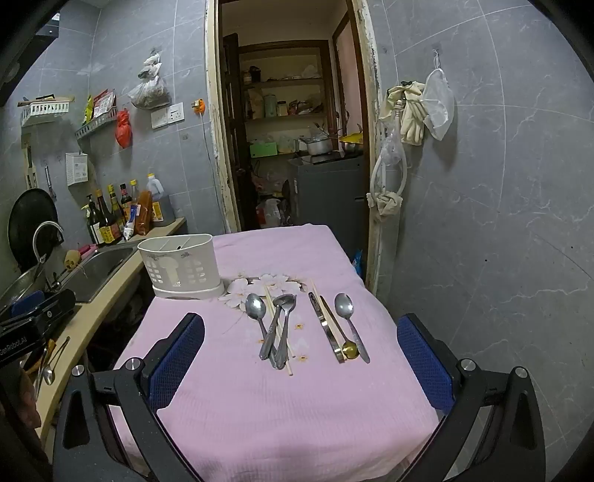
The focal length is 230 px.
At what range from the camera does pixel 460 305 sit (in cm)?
63.8

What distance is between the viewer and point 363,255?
135.3 centimetres

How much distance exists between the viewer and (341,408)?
23.2 centimetres

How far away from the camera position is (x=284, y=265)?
561 mm

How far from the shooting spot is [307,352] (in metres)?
0.322

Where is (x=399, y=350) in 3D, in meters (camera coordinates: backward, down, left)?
(-0.299, 0.153, -0.153)

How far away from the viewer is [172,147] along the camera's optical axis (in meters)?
0.846

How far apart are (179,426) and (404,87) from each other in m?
1.093

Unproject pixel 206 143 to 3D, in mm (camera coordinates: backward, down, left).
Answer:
(-868, -471, 403)

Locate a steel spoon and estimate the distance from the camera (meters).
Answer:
(351,321), 0.366 meters

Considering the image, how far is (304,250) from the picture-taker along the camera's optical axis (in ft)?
2.044

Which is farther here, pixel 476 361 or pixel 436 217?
pixel 436 217

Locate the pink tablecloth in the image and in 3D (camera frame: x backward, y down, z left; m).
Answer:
(297,400), at (-0.248, 0.194, 0.002)

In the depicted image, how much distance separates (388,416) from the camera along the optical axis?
0.208m

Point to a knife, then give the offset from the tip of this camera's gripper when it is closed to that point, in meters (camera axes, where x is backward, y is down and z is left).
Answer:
[325,328], offset (-0.228, 0.092, -0.042)

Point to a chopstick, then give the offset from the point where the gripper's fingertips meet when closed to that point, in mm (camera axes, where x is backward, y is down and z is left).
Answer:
[278,330], offset (-236, 98, 34)

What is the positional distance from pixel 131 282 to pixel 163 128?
0.701 meters

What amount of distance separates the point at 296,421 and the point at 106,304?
54.7cm

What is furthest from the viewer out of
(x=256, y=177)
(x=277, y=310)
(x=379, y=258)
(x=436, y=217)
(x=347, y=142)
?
(x=256, y=177)

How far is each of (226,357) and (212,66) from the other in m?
1.083

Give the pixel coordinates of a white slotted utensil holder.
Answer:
(182, 265)

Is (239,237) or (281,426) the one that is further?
(239,237)
